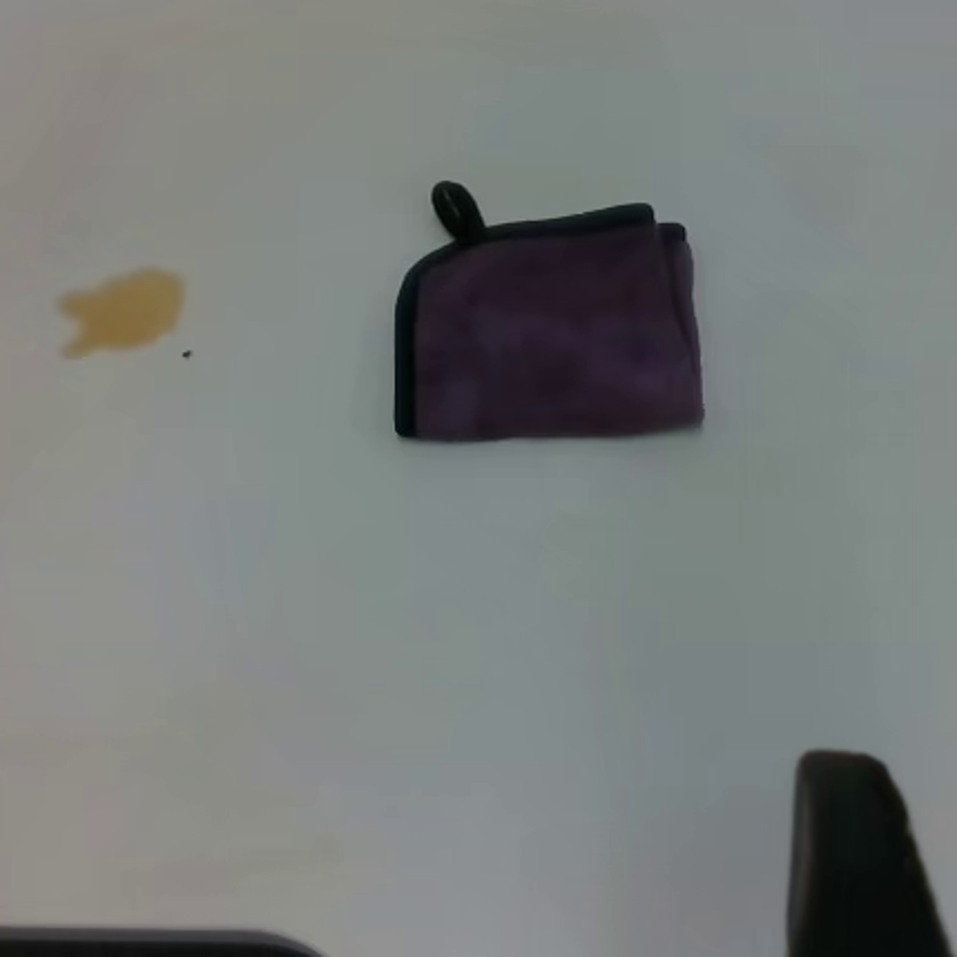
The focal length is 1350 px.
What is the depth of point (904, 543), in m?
0.532
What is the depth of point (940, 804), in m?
0.475
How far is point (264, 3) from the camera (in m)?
0.707
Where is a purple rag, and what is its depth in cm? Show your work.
Position in the image: (549, 329)
Edges: (398, 312), (692, 312)
Size in the image = 692 - 398 = 294 px
True size ≈ 12.6 cm
Depth = focal length × true size / size in the image = 1350 × 12.6 / 294 = 57.9 cm
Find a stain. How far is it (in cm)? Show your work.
Position in the image: (132, 308)
Edges: (79, 323), (180, 298)
Size in the image = √((180 - 79)² + (323 - 298)²) = 104 px
True size ≈ 4.4 cm
Depth = focal length × true size / size in the image = 1350 × 4.4 / 104 = 57.1 cm
